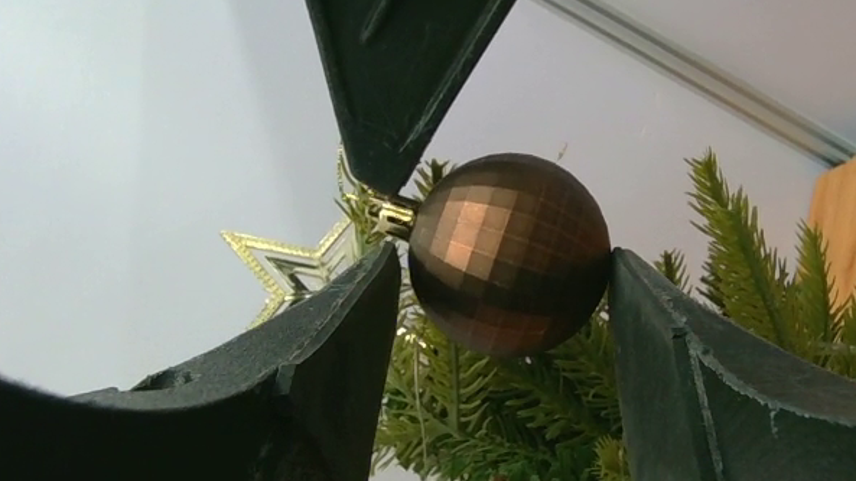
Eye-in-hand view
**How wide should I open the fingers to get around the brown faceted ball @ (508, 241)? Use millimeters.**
44

